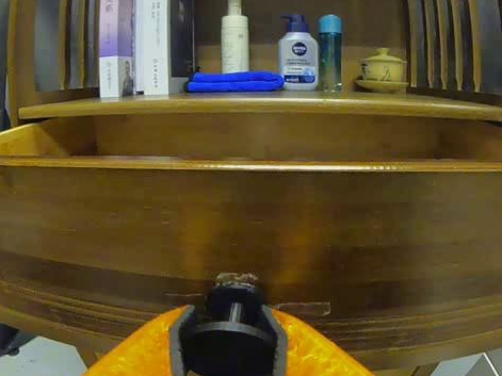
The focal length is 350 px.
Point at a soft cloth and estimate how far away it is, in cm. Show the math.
Position in the image: (208, 81)
Edges: (189, 82), (282, 81)
Apparent span = √((282 - 189)² + (82 - 81)²) = 93 px
Physical span ≈ 13.4 cm
Distance = focal length × physical span / apparent span = 350 × 13.4 / 93 = 50.4 cm
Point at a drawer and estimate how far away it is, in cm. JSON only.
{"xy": [430, 232], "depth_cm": 14.2}
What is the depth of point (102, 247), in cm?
16.1
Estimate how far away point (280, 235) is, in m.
0.149
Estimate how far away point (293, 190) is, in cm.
14.2
